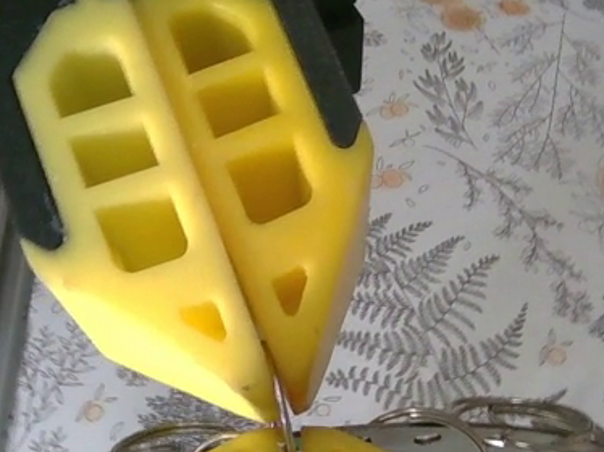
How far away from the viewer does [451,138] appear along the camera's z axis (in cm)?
36.6

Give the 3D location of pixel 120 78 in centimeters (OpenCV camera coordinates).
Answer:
(-2.7, -2.2, 9.3)

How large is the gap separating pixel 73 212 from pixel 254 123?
0.098ft

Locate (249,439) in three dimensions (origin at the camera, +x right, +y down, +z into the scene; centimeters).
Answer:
(-0.7, 2.9, 8.6)

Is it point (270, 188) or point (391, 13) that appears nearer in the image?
point (270, 188)

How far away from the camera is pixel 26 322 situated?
30.9 cm

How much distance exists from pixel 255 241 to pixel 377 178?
10.63 inches

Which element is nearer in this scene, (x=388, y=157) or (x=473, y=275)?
(x=473, y=275)

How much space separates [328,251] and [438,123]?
0.998 ft

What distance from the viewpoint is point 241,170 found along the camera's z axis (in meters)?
0.090

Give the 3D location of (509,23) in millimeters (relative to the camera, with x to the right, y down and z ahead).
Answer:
(142, -139, 433)

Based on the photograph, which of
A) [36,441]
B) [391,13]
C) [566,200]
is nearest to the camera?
[36,441]

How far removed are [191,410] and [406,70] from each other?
25.3 cm

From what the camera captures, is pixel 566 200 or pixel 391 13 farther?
pixel 391 13

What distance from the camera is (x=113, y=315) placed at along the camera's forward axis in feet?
0.271

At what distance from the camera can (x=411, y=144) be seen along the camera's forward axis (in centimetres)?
36.6

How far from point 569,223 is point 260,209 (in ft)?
0.881

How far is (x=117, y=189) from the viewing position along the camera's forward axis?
8.5cm

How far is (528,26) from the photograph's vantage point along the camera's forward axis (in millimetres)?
429

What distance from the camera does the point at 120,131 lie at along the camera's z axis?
8.8cm

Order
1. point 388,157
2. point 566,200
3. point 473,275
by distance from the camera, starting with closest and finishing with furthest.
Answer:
point 473,275 < point 566,200 < point 388,157

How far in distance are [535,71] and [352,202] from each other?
0.352m

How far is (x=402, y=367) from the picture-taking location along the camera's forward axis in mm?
279
